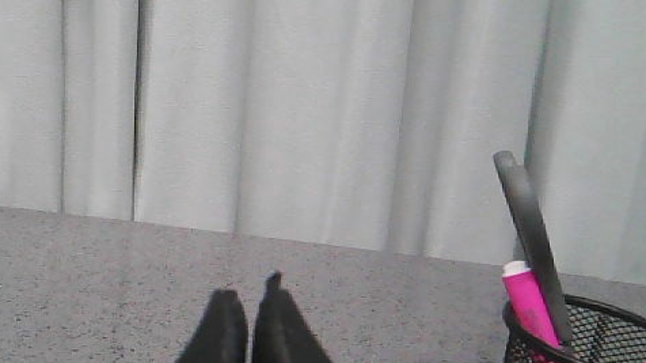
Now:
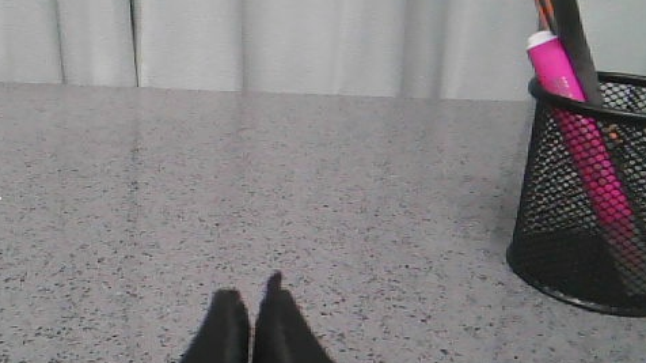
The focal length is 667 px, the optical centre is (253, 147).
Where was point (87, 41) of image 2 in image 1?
[88, 173]
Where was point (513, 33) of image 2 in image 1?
[497, 199]
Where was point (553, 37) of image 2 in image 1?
[527, 269]
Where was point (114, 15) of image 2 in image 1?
[117, 152]
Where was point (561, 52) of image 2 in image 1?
[534, 285]
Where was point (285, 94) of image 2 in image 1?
[275, 239]
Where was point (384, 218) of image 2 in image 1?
out of view
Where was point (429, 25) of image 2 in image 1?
[417, 184]
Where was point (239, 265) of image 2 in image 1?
out of view
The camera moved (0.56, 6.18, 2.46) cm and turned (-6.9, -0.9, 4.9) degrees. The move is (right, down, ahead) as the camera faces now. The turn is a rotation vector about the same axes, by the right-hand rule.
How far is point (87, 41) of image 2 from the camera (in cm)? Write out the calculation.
Same point in image 1: (88, 173)
Lens distortion: small
Without the rotation = (88, 173) rotated by (6.9, 0.9, -4.9) degrees = (98, 106)
Parallax in y = 106 - 41 = 65 px
Pixels from centre = 106 - 147 = -41 px
Depth = (focal length * move down - pixels from centre * move ahead) / parallax = (667 * 6.18 - (-41) * 2.46) / 65 = (4122.06 - (-100.86)) / 65 = 4222.92 / 65 = 65.0 cm
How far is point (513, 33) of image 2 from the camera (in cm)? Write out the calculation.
Same point in image 1: (497, 199)
Lens distortion: small
Without the rotation = (497, 199) rotated by (6.9, 0.9, -4.9) degrees = (509, 97)
Parallax in y = 97 - 33 = 64 px
Pixels from centre = 97 - 147 = -50 px
Depth = (focal length * move down - pixels from centre * move ahead) / parallax = (667 * 6.18 - (-50) * 2.46) / 64 = (4122.06 - (-123)) / 64 = 4245.06 / 64 = 66.3 cm
